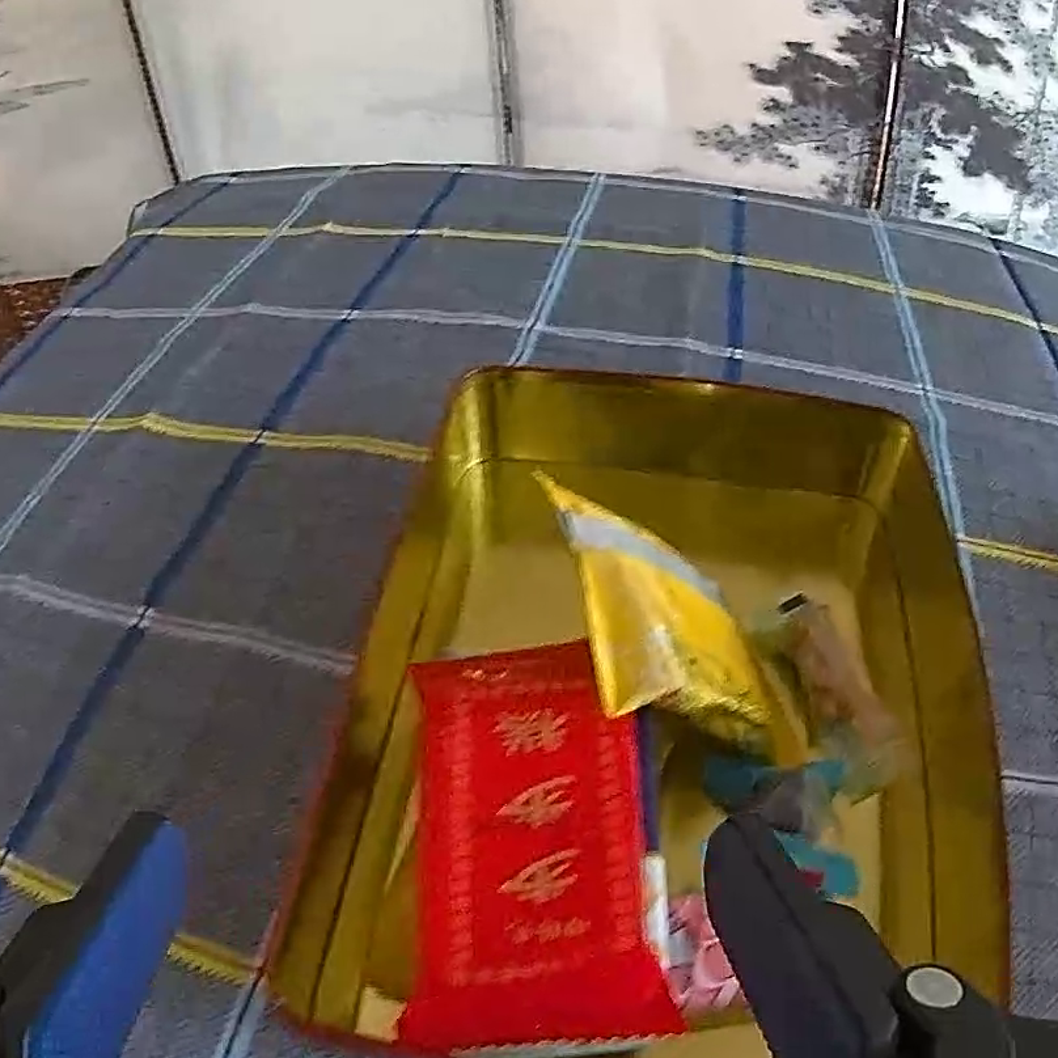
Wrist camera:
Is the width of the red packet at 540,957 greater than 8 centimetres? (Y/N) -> N
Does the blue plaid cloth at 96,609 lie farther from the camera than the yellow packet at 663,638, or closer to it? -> Farther
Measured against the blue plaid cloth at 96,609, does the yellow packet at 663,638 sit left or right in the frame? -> Right
